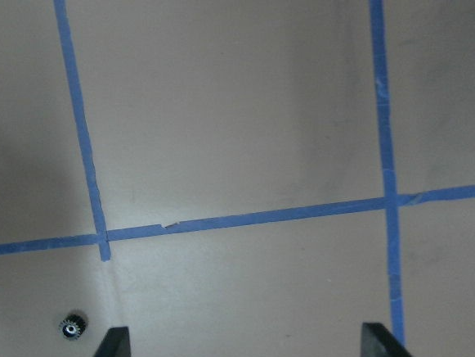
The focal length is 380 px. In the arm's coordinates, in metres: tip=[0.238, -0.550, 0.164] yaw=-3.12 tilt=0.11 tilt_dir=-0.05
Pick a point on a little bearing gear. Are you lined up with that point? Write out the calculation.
Little bearing gear: at (72, 327)
Going straight down, the gripper lands at: (251, 243)
Offset right in the picture ≈ -0.169 m
Offset up in the picture ≈ -0.080 m
Picture right, in the arm's axes = (cos(yaw), sin(yaw)) = (cos(-3.12), sin(-3.12)) = (-1.000, -0.022)
Picture up, in the arm's axes = (-sin(yaw), cos(yaw)) = (0.022, -1.000)
Move = offset right × picture right + offset up × picture up = -0.169 × (-1.000, -0.022) + (-0.080) × (0.022, -1.000) = (0.167, 0.084) m
Goal = tip + move = (0.238, -0.550) + (0.167, 0.084) = (0.405, -0.466) m
Distance to move = √(0.167² + 0.084²) = 0.187 m
Lined up (within 0.02 m)? 0.187 ≥ 0.02, so no
